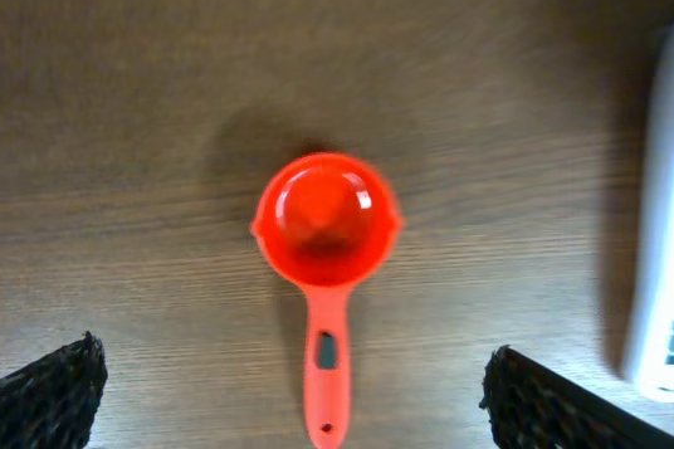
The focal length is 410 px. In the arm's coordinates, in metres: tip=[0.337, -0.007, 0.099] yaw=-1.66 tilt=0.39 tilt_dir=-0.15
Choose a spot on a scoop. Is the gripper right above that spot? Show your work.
Scoop: pixel (328, 221)
Spot straight below the gripper: (295, 287)
Offset right in the picture ≈ 0.016 m
Offset up in the picture ≈ 0.028 m
Picture right, in the arm's axes = (cos(yaw), sin(yaw)) = (cos(-1.66), sin(-1.66)) = (-0.089, -0.996)
Picture up, in the arm's axes = (-sin(yaw), cos(yaw)) = (0.996, -0.089)
Move = offset right · picture right + offset up · picture up = 0.016 · (-0.089, -0.996) + 0.028 · (0.996, -0.089) = (0.026, -0.018) m
Target = tip + move = (0.337, -0.007) + (0.026, -0.018) = (0.363, -0.025) m
Length of the move = √(0.026² + (-0.018)²) = 0.032 m
Lined up (within 0.02 m)? 0.032 ≥ 0.02, so no
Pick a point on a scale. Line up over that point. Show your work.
Scale: pixel (663, 360)
Spot straight below the gripper: (295, 287)
Offset right in the picture ≈ 0.181 m
Offset up in the picture ≈ -0.039 m
Picture right, in the arm's axes = (cos(yaw), sin(yaw)) = (cos(-1.66), sin(-1.66)) = (-0.089, -0.996)
Picture up, in the arm's axes = (-sin(yaw), cos(yaw)) = (0.996, -0.089)
Move = offset right · picture right + offset up · picture up = 0.181 · (-0.089, -0.996) + (-0.039) · (0.996, -0.089) = (-0.055, -0.177) m
Target = tip + move = (0.337, -0.007) + (-0.055, -0.177) = (0.282, -0.184) m
Length of the move = √((-0.055)² + (-0.177)²) = 0.185 m
Already lined up (within 0.02 m)? 0.185 ≥ 0.02, so no
